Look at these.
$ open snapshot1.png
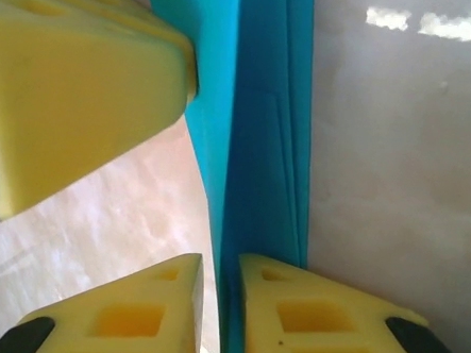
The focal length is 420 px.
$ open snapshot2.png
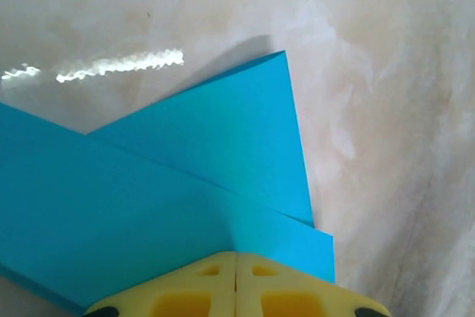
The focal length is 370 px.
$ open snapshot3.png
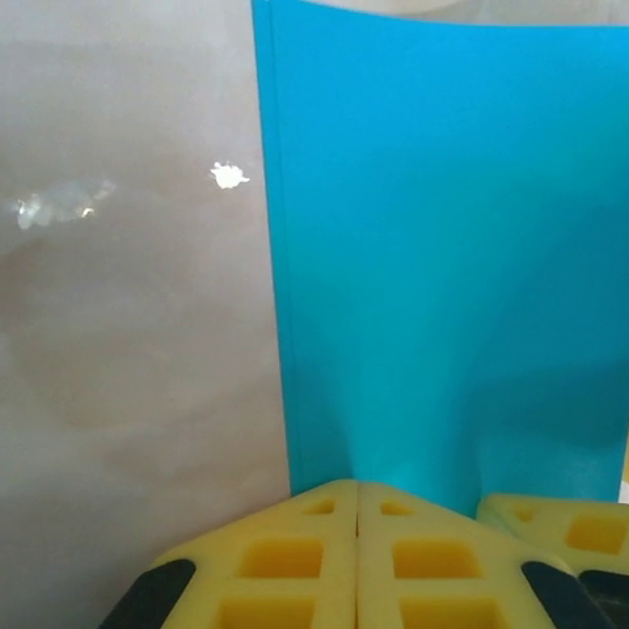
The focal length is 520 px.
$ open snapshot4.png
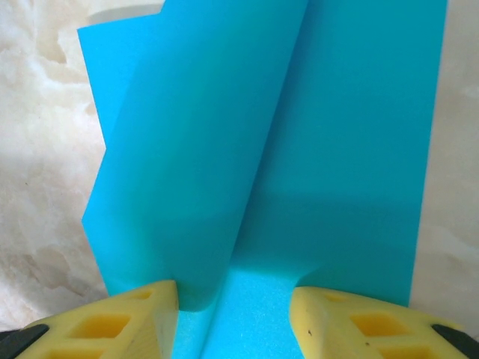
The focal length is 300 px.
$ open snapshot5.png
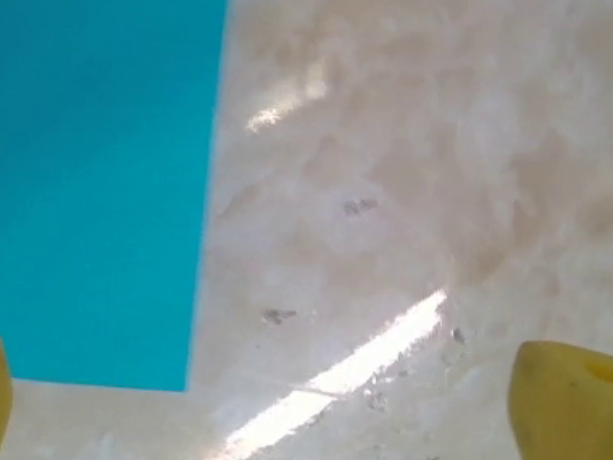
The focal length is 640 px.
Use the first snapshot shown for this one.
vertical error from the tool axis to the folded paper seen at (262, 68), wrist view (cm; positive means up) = 5
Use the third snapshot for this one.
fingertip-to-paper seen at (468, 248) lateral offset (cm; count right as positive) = 2
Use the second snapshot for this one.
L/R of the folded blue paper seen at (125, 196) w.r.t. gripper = left
